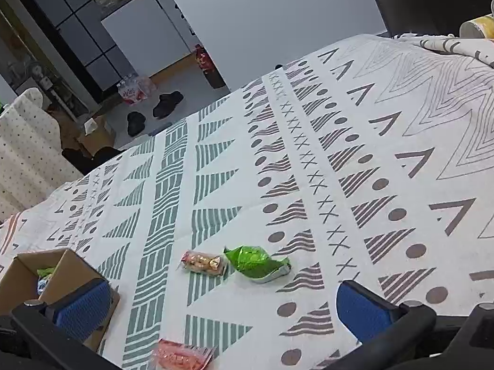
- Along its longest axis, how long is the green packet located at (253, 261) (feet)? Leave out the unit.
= 0.2
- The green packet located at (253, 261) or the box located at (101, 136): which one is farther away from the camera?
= box
